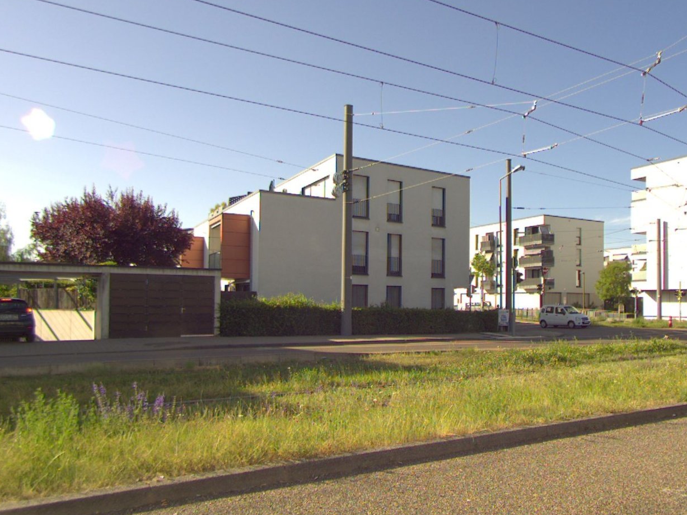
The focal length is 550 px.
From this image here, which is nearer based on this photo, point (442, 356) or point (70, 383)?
point (70, 383)

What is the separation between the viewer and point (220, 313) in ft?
72.6

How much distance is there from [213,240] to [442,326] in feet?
42.4

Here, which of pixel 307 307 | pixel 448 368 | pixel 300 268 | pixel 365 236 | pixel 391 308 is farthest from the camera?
pixel 365 236

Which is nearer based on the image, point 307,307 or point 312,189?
point 307,307

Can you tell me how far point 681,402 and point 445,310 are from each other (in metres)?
20.7

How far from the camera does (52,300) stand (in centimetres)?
2760

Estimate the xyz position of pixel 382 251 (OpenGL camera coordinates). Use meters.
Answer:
(2.14, 0.32, -30.68)

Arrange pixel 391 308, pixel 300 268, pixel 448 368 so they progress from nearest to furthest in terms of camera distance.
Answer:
1. pixel 448 368
2. pixel 391 308
3. pixel 300 268

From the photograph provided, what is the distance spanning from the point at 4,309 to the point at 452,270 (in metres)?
23.4

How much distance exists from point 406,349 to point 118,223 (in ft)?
58.1

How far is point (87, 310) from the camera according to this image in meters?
25.7

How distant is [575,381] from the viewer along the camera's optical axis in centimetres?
861

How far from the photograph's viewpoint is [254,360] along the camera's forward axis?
41.7 feet

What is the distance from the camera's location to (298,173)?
33685 mm

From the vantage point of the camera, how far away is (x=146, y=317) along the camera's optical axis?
20852 millimetres

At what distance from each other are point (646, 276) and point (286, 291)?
158 feet

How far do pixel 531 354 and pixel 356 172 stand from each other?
18822 mm

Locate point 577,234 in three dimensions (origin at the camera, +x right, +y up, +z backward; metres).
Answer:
(33.34, 3.14, -78.02)

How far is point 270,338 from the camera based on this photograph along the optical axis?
20032 millimetres

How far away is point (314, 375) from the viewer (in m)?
9.93

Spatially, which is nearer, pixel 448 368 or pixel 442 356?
pixel 448 368

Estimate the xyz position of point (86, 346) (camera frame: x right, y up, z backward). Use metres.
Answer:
(-7.80, -2.62, -16.84)
